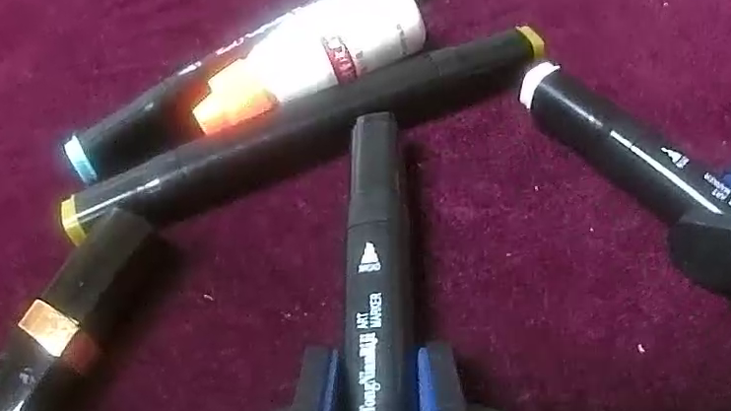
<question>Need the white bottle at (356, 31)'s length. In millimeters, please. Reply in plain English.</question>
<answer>Physically, the white bottle at (356, 31) is about 66 mm in length.</answer>
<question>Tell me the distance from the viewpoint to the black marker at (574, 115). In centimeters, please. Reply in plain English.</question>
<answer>The z-distance from the camera to the black marker at (574, 115) is 15.0 cm.</answer>
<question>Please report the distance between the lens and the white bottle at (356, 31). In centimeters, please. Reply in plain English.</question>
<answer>The white bottle at (356, 31) is at a depth of 16.5 cm.</answer>
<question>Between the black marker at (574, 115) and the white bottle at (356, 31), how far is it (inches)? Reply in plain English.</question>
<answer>The straight-line distance between the white bottle at (356, 31) and the black marker at (574, 115) is 2.5 in.</answer>
